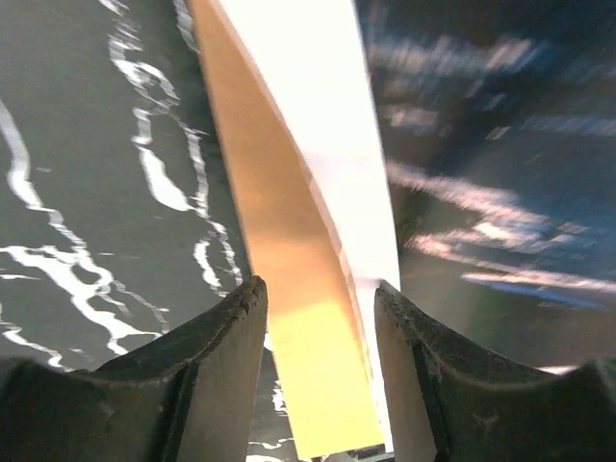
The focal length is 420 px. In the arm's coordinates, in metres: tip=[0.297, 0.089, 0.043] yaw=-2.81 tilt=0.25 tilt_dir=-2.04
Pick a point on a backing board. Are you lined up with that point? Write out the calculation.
Backing board: pixel (310, 366)
Spot straight below the gripper: (309, 244)
Gap right in the picture: about -0.002 m
Gap up in the picture: about -0.073 m
Picture right, in the arm's axes = (cos(yaw), sin(yaw)) = (cos(-2.81), sin(-2.81)) = (-0.946, -0.326)
Picture up, in the arm's axes = (-sin(yaw), cos(yaw)) = (0.326, -0.946)
Move = gap right * picture right + gap up * picture up = -0.002 * (-0.946, -0.326) + (-0.073) * (0.326, -0.946) = (-0.022, 0.070) m
Goal = tip + move = (0.297, 0.089) + (-0.022, 0.070) = (0.275, 0.159) m
Distance to move = sqrt((-0.022)^2 + 0.070^2) = 0.073 m
Lined up (within 0.02 m)? 0.073 >= 0.02, so no
